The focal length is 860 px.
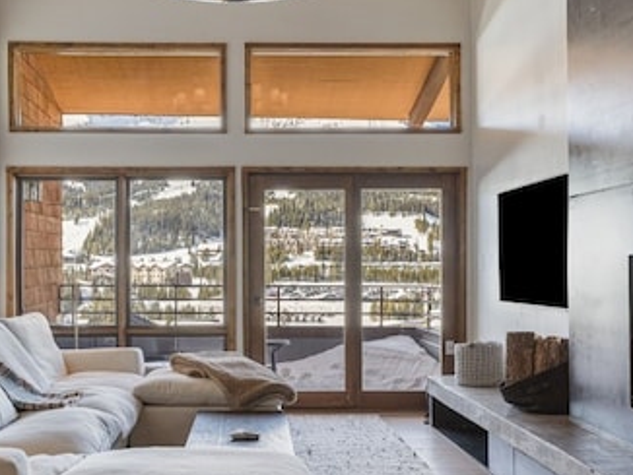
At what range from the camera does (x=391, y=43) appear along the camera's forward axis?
24.0 feet

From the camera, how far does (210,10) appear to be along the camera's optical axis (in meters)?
7.20

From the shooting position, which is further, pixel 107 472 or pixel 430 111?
pixel 430 111

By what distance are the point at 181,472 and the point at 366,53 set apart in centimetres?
518

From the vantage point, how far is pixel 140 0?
7.13 metres

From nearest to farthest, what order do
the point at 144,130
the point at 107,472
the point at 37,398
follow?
the point at 107,472 → the point at 37,398 → the point at 144,130

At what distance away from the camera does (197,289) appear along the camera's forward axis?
23.7 feet

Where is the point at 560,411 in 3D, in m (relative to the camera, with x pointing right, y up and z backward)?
(1.23, -0.89, -4.49)

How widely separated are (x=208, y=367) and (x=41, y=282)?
2482 mm

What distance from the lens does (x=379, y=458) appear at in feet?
16.8

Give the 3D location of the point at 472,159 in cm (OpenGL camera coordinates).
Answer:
(128, 64, -731)

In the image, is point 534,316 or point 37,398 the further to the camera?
point 534,316

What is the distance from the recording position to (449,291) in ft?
24.2

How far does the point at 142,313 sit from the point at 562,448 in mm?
4276

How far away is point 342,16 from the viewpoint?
286 inches

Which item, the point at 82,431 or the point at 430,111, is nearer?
the point at 82,431

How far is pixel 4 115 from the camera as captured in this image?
7.00m

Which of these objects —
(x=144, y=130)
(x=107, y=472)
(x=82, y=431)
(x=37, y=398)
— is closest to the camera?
(x=107, y=472)

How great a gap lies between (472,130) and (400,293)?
4.83 feet

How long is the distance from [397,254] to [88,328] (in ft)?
8.80

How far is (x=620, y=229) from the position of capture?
12.7 ft

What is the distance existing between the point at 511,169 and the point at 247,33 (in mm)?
2481

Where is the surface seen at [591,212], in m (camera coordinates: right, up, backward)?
(1.28, 0.11, -4.18)
